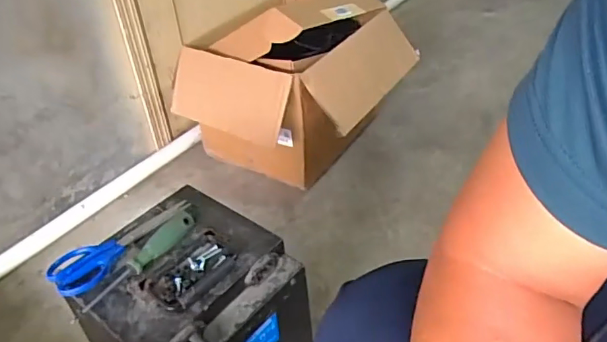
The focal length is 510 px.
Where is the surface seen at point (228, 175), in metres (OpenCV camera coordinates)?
(-0.166, 0.011, 1.146)

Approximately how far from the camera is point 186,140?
126.9 cm

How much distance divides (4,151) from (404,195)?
80.2 centimetres

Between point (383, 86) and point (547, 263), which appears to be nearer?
point (547, 263)

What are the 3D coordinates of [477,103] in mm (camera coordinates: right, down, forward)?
(472, -182, 1356)

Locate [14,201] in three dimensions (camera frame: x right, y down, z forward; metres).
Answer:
(-0.564, 0.059, 1.019)

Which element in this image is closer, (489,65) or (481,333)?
(481,333)

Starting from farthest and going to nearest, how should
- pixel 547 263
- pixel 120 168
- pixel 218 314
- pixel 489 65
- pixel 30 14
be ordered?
pixel 489 65, pixel 120 168, pixel 30 14, pixel 218 314, pixel 547 263

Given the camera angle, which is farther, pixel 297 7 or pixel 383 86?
pixel 383 86

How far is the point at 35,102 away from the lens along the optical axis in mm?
984

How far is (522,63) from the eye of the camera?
1.545 meters

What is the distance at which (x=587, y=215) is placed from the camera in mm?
214

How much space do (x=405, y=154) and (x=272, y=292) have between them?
73.9 cm

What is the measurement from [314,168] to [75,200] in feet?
1.710

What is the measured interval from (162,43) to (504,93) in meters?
0.922

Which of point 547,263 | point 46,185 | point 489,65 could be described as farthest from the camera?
point 489,65

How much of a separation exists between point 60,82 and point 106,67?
0.099 m

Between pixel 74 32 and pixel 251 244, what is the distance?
66.1 cm

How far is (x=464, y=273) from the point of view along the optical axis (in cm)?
26.1

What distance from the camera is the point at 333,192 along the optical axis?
1.145m

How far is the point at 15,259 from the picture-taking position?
3.385ft

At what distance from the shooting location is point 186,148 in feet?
4.167

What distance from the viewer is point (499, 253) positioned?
249 millimetres
